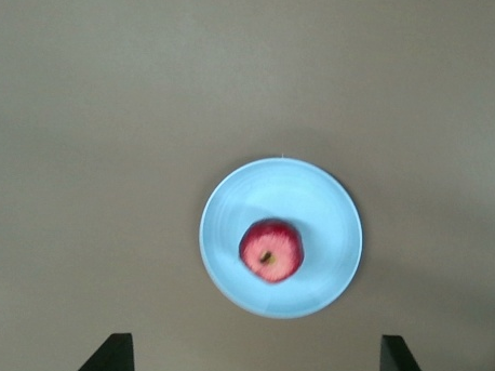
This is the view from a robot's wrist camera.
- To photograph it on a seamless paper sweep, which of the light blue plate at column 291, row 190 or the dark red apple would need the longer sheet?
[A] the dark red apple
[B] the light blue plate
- [B]
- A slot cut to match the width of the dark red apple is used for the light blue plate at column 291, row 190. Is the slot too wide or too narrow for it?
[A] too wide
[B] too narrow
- [B]
